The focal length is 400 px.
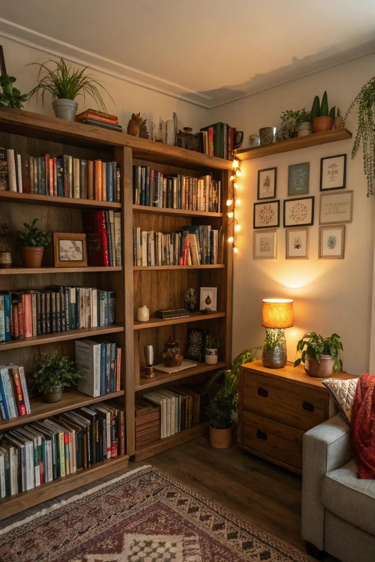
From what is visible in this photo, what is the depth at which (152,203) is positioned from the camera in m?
2.77

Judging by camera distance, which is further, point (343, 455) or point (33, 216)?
point (33, 216)

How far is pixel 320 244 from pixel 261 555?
1841mm

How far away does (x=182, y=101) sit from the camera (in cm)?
323

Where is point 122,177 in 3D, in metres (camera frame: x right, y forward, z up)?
(-0.41, 2.54, 0.65)

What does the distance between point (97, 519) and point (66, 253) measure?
1476 millimetres

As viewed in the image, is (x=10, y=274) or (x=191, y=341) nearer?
(x=10, y=274)

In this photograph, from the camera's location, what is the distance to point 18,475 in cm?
219

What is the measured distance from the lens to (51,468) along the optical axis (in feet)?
7.59

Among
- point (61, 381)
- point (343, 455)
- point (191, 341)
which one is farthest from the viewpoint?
point (191, 341)

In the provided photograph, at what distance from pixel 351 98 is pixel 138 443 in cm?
267

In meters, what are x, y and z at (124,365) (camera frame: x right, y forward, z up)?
(-0.42, 2.64, -0.56)

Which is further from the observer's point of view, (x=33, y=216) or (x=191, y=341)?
(x=191, y=341)

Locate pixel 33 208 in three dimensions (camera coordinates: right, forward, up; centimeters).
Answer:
(-93, 243, 44)

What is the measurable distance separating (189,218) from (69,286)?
124 centimetres

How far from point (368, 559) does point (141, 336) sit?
6.24 ft

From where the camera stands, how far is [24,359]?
2.44 meters

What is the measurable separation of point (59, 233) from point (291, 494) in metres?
2.06

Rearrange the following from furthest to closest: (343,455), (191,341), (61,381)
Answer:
(191,341) → (61,381) → (343,455)

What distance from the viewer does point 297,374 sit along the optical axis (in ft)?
8.47

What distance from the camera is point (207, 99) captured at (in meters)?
3.26

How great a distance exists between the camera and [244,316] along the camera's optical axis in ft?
10.7

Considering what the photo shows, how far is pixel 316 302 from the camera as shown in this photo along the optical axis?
9.11 ft
